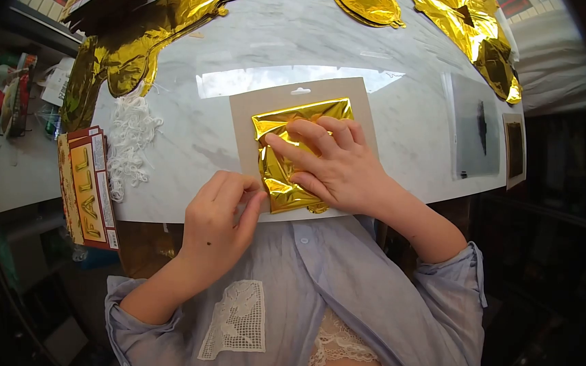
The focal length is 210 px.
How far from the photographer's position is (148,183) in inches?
10.52

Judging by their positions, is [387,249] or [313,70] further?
[387,249]

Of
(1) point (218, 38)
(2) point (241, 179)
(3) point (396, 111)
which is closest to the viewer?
(2) point (241, 179)

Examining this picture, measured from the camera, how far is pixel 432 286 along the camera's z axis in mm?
251

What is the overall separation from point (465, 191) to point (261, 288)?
411 millimetres

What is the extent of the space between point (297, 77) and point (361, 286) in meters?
0.28

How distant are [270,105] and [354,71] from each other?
13.7 cm

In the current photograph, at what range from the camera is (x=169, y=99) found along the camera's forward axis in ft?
0.82

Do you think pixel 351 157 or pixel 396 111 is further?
pixel 396 111

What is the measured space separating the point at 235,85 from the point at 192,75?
0.07 meters

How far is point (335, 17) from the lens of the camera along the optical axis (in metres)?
0.25

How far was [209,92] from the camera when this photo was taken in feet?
0.84

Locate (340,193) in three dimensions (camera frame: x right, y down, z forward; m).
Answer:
(0.057, 0.013, 0.253)

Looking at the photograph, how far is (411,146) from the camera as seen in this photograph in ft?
0.95

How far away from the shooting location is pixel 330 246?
0.30 meters

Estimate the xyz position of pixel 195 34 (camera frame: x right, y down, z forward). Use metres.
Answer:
(-0.150, -0.228, 0.239)

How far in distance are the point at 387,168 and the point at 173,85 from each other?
34.2 centimetres

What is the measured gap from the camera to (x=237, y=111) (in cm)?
26.5

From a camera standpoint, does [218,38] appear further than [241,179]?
Yes

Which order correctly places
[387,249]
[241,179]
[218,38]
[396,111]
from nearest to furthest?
[241,179]
[218,38]
[396,111]
[387,249]

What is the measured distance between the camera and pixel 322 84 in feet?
0.88

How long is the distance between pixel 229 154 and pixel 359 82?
213 millimetres

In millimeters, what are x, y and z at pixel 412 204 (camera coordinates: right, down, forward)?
(171, 33, 267)
